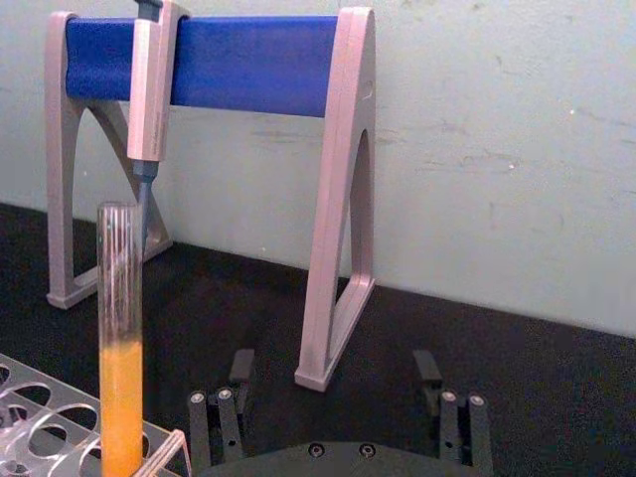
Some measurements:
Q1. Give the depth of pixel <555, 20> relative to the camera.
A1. Maybe 12.2 inches.

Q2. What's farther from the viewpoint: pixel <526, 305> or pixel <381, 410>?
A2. Pixel <526, 305> is the more distant one.

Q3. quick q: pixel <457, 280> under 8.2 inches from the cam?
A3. No.

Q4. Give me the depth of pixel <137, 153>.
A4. 11.8 inches.

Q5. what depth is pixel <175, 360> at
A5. Estimated at 13.3 inches.

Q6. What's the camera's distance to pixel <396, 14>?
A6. Approximately 13.6 inches.

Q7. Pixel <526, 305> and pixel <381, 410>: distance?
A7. It comes to 8.5 inches.

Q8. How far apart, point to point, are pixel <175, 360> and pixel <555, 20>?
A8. Just about 16.6 inches.

